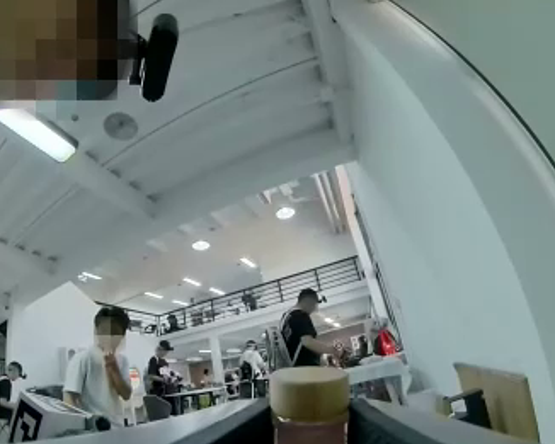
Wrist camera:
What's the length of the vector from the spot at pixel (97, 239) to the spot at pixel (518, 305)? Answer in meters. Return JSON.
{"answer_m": 3.67}
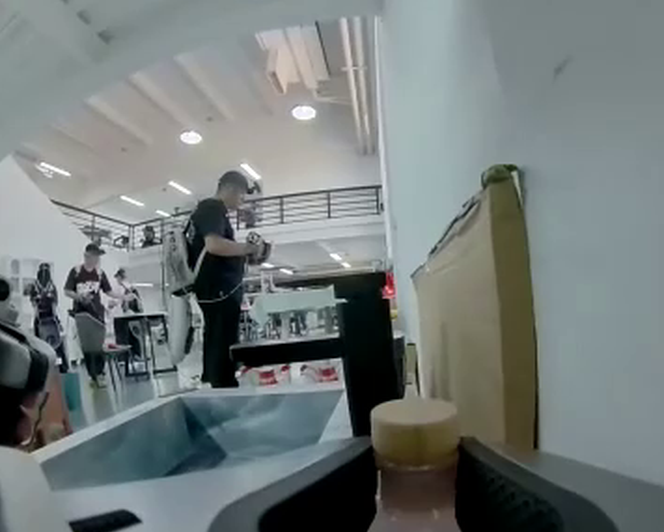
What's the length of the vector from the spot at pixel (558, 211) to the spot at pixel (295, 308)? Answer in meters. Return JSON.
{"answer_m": 1.49}
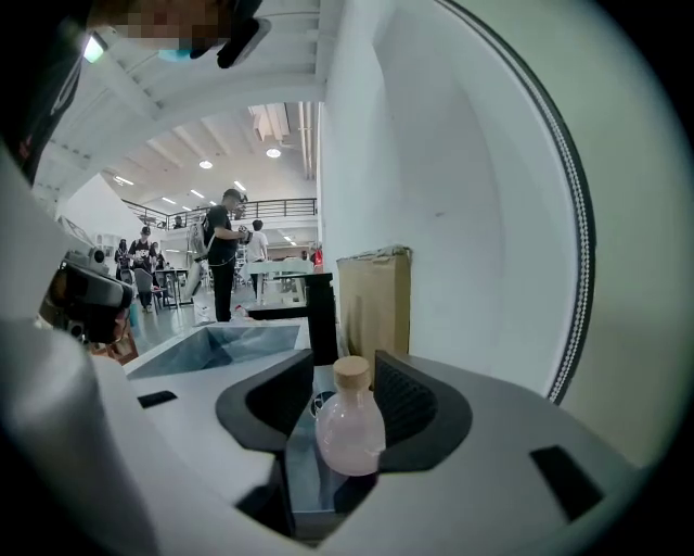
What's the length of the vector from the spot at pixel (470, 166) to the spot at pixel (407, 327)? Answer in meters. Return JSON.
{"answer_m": 0.15}
